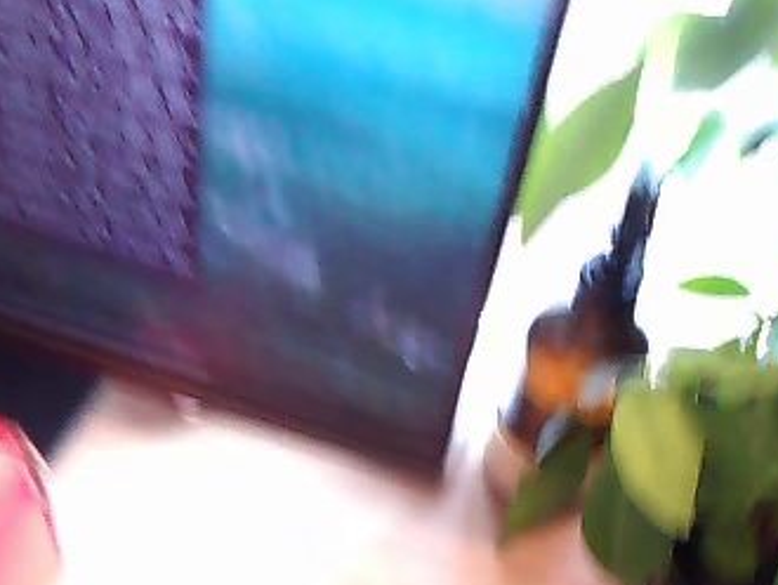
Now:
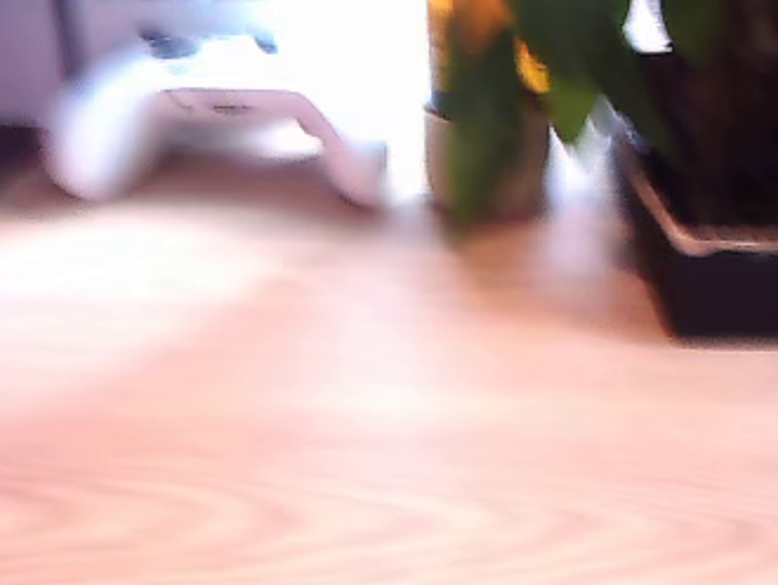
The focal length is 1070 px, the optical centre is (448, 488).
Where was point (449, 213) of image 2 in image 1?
[500, 500]
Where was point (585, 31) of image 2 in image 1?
[641, 563]
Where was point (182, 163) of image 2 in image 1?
hidden
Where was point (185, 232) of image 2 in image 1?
[275, 478]
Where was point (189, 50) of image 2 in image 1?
hidden
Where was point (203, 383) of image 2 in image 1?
out of view
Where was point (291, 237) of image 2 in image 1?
[365, 502]
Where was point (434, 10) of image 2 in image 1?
[528, 382]
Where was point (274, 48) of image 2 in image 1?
hidden
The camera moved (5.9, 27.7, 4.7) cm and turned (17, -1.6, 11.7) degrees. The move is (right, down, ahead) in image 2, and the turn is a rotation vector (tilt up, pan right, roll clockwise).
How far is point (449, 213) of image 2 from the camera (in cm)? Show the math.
Same point in image 1: (500, 500)
Lens distortion: small
Without the rotation = (500, 500) rotated by (-17, 1.6, -11.7) degrees = (568, 811)
Disparity in y = 811 − 213 = 598 px
Pixels from centre = 811 − 488 = 323 px
Depth = (focal length × move down − pixels from centre × move ahead) ÷ disparity = (1070 × 27.7 − 323 × 4.7) ÷ 598 = (29639 − 1518.1) ÷ 598 = 28120.9 ÷ 598 = 47.0 cm
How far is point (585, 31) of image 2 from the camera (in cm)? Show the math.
Same point in image 1: (641, 563)
Lens distortion: small
Without the rotation = (641, 563) rotated by (-17, 1.6, -11.7) degrees = (731, 850)
Disparity in y = 850 − 31 = 819 px
Pixels from centre = 850 − 488 = 362 px
Depth = (focal length × move down − pixels from centre × move ahead) ÷ disparity = (1070 × 27.7 − 362 × 4.7) ÷ 819 = (29639 − 1701.4) ÷ 819 = 27937.6 ÷ 819 = 34.1 cm
